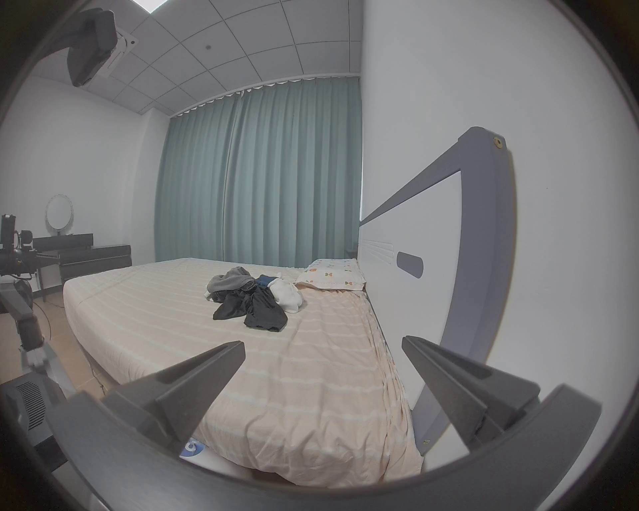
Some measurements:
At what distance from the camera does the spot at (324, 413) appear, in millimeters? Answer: 251
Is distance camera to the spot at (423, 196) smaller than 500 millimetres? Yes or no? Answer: yes
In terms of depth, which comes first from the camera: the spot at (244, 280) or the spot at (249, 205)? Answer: spot at (244, 280)
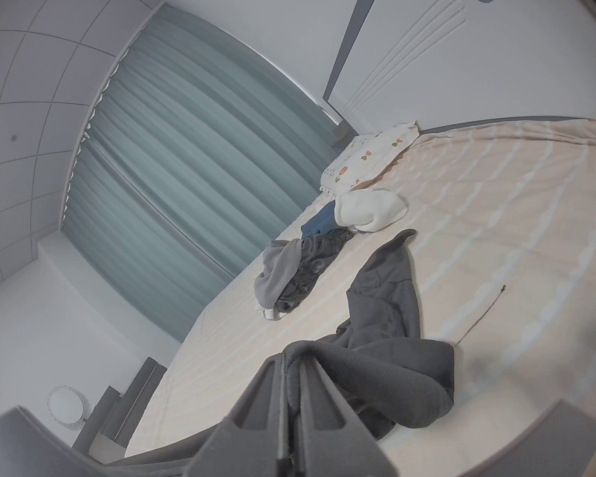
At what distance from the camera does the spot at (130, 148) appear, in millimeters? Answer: 1478
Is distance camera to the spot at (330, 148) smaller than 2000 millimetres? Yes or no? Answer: yes
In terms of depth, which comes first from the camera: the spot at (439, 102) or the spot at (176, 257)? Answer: spot at (439, 102)
